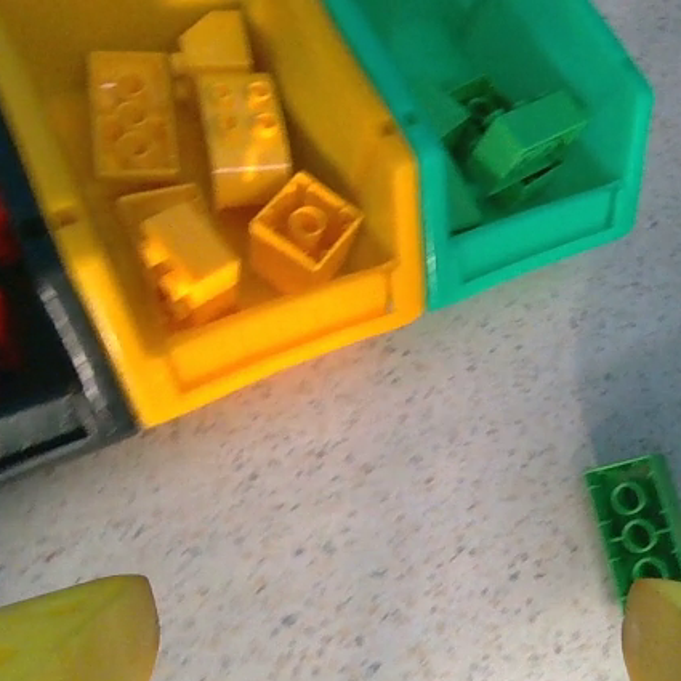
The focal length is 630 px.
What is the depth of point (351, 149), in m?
0.243
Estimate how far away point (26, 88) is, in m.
0.199
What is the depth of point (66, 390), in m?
0.205
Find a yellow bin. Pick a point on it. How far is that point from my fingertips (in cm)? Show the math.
Where the fingertips would meet: pixel (388, 612), depth ≈ 9.3 cm
Yellow bin: pixel (32, 44), depth ≈ 25.3 cm
Forward = object depth - fingertip depth = 25.3 - 9.3 = 16.0 cm
Right of the fingertips ≈ -14.3 cm
Down from the fingertips ≈ -17.3 cm
Total distance = √(forward² + right² + down²) = √(16.0² + (-14.3)² + (-17.3)²) = 27.6 cm
